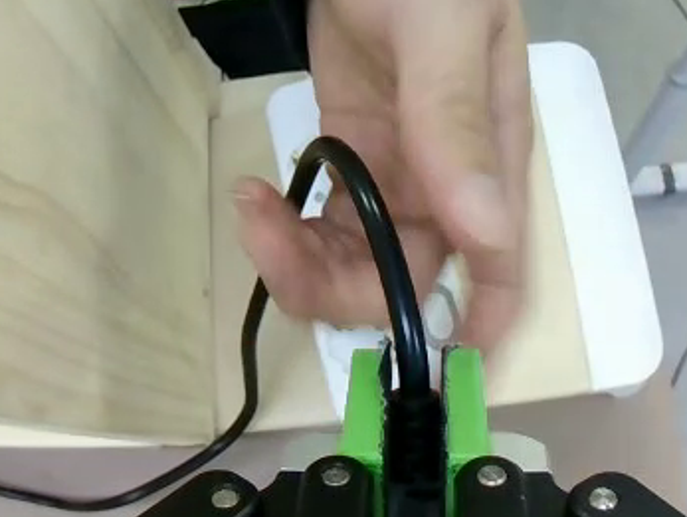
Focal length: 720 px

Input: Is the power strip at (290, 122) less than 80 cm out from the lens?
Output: yes
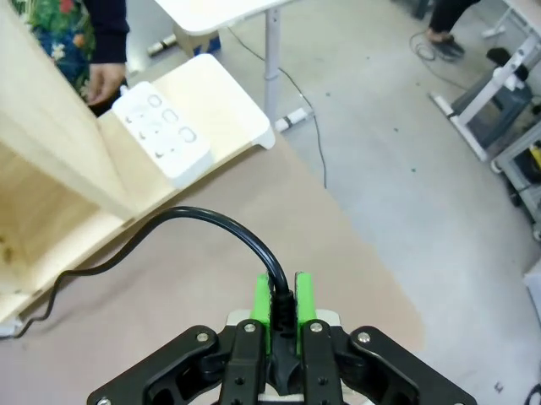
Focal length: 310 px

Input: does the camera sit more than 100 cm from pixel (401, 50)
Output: yes
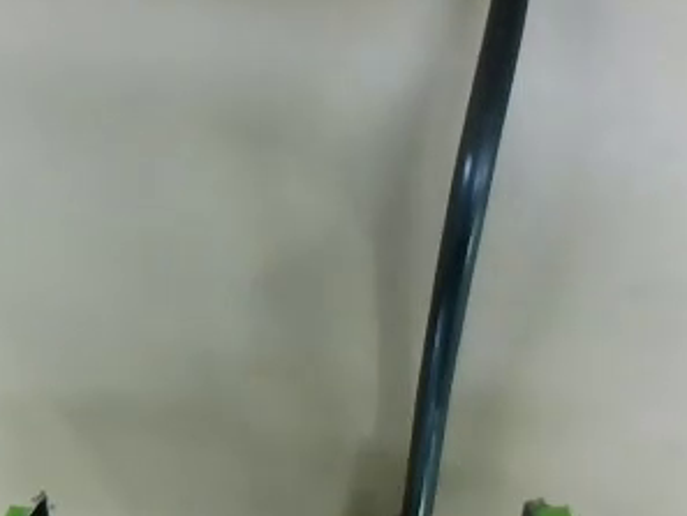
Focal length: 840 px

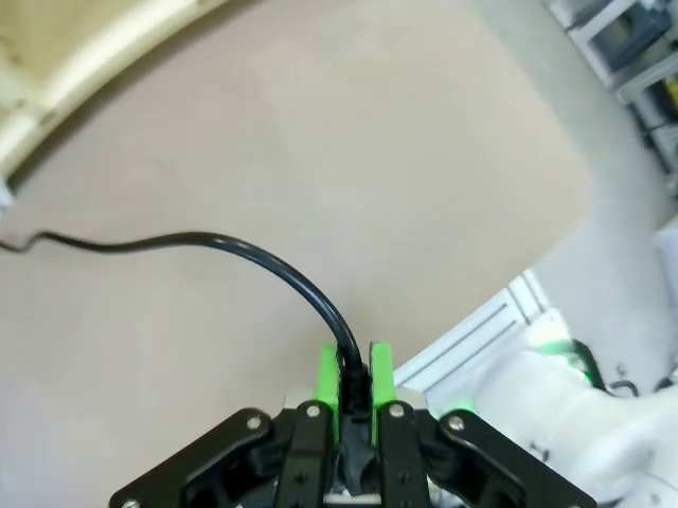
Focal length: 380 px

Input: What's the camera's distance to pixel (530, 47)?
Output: 131.9 cm
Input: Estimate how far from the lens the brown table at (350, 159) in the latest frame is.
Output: 35.3 cm
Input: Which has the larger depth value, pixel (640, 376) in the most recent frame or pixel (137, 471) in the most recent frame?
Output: pixel (640, 376) in the most recent frame
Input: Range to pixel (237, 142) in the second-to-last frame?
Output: 16.4 cm
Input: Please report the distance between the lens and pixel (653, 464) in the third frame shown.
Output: 18.2 cm
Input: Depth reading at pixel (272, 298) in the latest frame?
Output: 34.7 cm
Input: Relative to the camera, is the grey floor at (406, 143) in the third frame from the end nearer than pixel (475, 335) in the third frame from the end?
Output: no
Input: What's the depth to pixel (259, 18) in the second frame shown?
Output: 179.0 cm
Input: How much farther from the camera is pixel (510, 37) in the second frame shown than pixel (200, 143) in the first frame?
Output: 149.2 cm
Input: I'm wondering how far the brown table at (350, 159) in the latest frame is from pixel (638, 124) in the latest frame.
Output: 180.0 cm
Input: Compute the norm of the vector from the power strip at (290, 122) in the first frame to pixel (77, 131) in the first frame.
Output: 14.7 cm
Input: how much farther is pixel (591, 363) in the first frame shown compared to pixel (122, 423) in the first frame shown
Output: 10.5 cm
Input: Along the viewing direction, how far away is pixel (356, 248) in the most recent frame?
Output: 35.3 cm
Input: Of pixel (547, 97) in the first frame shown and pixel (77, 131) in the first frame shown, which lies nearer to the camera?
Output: pixel (77, 131) in the first frame shown
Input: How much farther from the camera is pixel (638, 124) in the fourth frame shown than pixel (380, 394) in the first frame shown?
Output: 120.6 cm
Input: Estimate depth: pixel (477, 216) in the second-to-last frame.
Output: 15.1 cm
